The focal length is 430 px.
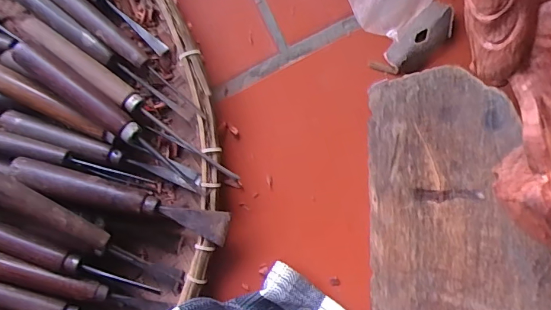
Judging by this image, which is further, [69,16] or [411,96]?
[69,16]

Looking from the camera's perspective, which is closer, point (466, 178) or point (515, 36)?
point (515, 36)

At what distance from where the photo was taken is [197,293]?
335 mm

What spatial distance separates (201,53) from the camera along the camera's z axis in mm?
340

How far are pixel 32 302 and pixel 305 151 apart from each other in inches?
9.40

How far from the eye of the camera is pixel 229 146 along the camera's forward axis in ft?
1.141

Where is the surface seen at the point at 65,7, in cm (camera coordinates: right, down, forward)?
(-16.5, -11.6, 34.0)

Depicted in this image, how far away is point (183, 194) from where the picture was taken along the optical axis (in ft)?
1.159

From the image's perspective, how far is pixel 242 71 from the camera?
0.346m

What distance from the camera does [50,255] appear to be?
33.2cm

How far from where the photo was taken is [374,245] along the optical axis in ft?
1.068

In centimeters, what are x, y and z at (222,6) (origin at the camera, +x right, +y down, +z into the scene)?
(-4.2, -11.8, 34.3)

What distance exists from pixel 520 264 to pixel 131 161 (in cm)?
27.6

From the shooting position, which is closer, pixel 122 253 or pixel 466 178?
pixel 466 178

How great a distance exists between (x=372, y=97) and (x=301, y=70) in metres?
0.061

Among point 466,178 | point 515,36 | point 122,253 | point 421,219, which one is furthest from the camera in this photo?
point 122,253

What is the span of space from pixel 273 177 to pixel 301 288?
0.294 feet

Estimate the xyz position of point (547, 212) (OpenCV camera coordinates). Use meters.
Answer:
(0.095, 0.020, 0.151)

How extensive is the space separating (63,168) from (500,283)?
0.992 feet

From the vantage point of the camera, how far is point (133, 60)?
328 millimetres

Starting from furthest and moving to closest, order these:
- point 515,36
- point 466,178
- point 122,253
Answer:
1. point 122,253
2. point 466,178
3. point 515,36

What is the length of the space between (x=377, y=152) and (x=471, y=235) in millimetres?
99

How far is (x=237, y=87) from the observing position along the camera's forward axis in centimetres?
34.7
